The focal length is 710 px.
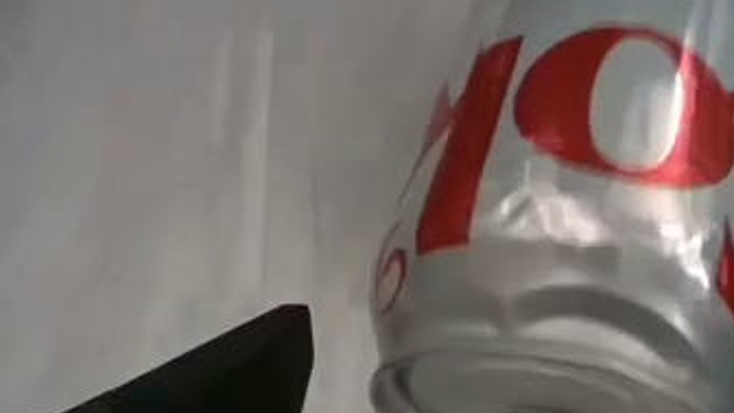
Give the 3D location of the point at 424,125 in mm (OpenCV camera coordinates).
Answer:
(16, -21, 189)

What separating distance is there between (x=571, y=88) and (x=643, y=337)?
37mm

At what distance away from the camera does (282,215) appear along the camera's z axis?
176mm

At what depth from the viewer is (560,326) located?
8.3 cm

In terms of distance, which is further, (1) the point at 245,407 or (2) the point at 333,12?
(2) the point at 333,12

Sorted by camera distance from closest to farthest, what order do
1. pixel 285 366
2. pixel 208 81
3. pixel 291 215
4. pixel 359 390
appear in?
pixel 285 366 < pixel 359 390 < pixel 291 215 < pixel 208 81

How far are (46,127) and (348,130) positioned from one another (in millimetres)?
81

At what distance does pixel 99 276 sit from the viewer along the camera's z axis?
0.568 feet

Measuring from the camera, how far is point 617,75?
0.097m

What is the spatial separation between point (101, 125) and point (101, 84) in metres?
0.017

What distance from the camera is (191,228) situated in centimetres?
17.8

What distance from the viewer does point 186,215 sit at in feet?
0.592

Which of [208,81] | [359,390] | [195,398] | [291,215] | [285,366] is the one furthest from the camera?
[208,81]

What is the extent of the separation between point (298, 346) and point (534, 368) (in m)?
0.035

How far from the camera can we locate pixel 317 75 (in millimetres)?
206

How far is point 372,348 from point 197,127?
0.083m

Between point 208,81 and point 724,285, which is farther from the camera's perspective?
point 208,81

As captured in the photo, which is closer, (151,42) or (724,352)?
(724,352)

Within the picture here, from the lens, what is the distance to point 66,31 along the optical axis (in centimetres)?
23.1

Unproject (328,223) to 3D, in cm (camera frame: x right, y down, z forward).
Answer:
(-0.8, 0.4, 17.3)

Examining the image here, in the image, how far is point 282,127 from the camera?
0.195m

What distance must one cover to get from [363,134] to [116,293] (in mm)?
70

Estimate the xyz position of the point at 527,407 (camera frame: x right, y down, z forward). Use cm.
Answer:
(2.2, 2.8, 9.4)
